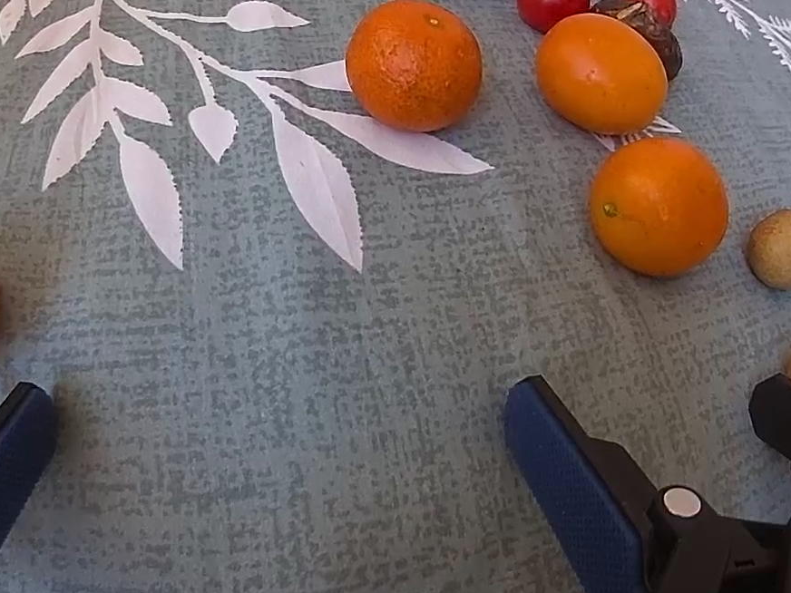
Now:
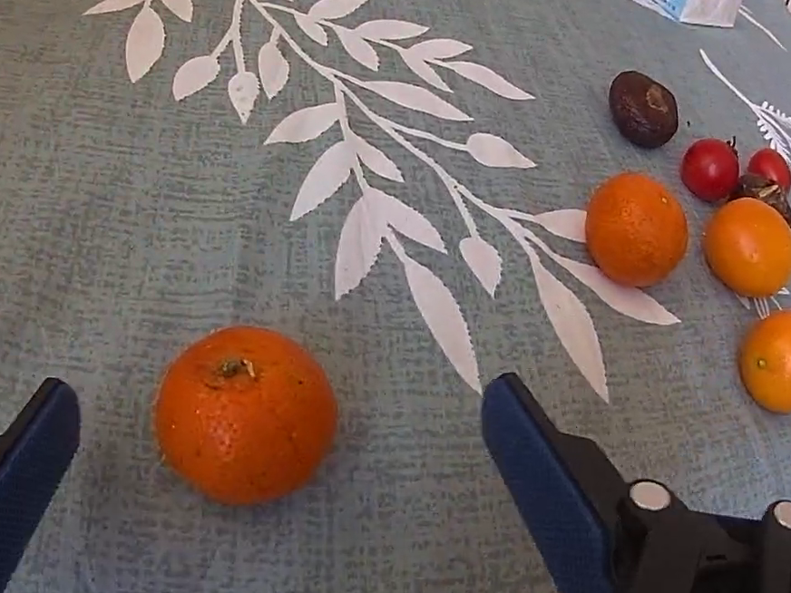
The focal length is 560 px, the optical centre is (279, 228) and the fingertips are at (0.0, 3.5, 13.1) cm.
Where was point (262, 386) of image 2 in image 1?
out of view
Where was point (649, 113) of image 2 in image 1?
out of view
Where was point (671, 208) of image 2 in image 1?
[446, 29]
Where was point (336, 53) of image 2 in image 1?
out of view
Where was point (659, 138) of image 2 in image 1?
out of view
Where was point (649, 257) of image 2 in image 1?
[413, 89]
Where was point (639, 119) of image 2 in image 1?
out of view
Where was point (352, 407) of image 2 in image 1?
[37, 295]
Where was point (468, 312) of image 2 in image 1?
[183, 181]
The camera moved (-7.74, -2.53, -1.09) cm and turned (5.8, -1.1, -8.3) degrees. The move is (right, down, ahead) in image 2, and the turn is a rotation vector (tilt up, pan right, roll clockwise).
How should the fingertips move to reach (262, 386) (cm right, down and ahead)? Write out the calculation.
In image 1: out of view, so can't triangulate
Depth by eye ~ 10.5 cm
Right of the camera = (x - centre x) * depth / focal length = (262 - 279) * 10.5 / 560 = -0.3 cm
Down from the camera = (y - centre y) * depth / focal length = (386 - 228) * 10.5 / 560 = 3.0 cm
From the fingertips = (right, down, depth) - fingertips = (-0.3, 3.0, 10.5) - (0.0, 3.5, 13.1) = (-0.3, -0.5, -2.6) cm
Would closing now pinch that exact spot? maybe
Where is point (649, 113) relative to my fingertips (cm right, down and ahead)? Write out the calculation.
In image 1: out of view, so can't triangulate
Depth by eye ~ 20.7 cm
Right of the camera ~ 16.6 cm
Down from the camera ~ -5.1 cm
From the fingertips = (right, down, depth) - fingertips = (16.6, -5.1, 20.7) - (0.0, 3.5, 13.1) = (16.6, -8.6, 7.6) cm
Would closing now pinch that exact spot? no
